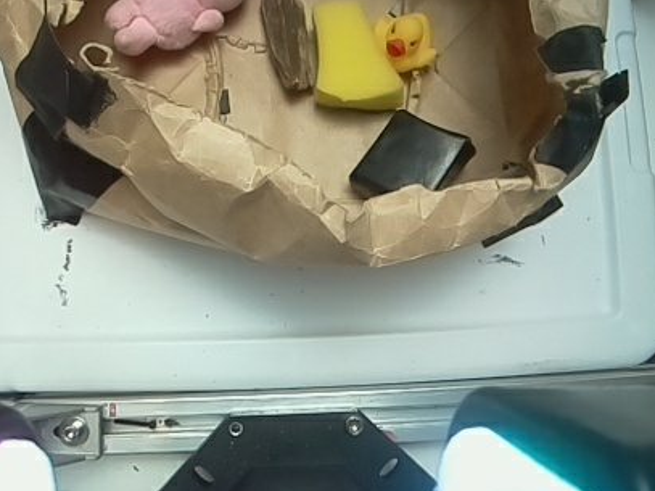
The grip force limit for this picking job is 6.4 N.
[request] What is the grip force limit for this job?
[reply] 6.4 N
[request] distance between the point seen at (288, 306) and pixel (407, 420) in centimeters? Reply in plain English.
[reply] As the crow flies, the point seen at (288, 306) to pixel (407, 420) is 8.6 cm.
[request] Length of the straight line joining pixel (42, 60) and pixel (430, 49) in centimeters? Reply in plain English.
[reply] The 3D distance between pixel (42, 60) and pixel (430, 49) comes to 20.0 cm.
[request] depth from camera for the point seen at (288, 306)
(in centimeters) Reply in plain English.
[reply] The z-distance from the camera to the point seen at (288, 306) is 28.2 cm.
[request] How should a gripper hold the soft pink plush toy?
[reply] With a gentle, wide grip
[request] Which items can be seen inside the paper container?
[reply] There is a pink plush toy, a brown wood-like piece, a yellow sponge-like block, a rubber duck and a black square-looking item.
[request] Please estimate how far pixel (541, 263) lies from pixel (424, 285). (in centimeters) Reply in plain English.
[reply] Pixel (541, 263) and pixel (424, 285) sit about 6.6 cm from each other.
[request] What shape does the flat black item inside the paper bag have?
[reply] It is roughly square with flat sides.
